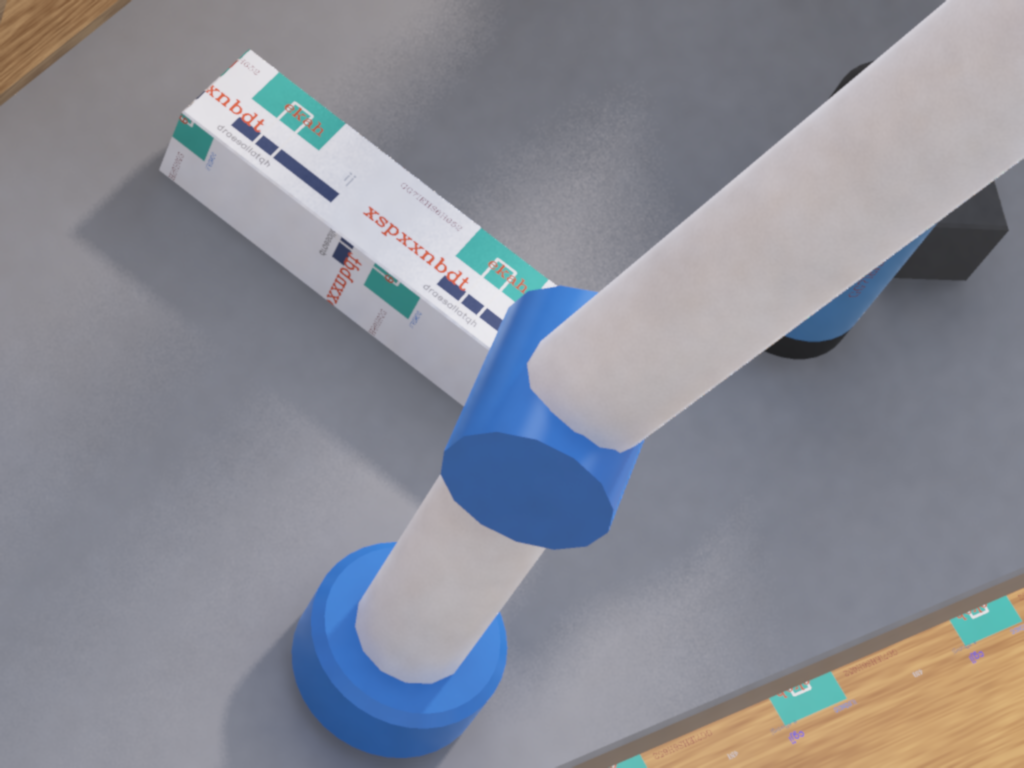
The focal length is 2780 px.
Measured in 3D, the distance from point <727, 478> to the box at <348, 221> is 0.188 m.
The range from the camera to the box at <348, 221> is 1.074 m.
The depth of point <727, 478> is 1.123 m.
The distance from the camera to point <462, 254> is 1.084 m.
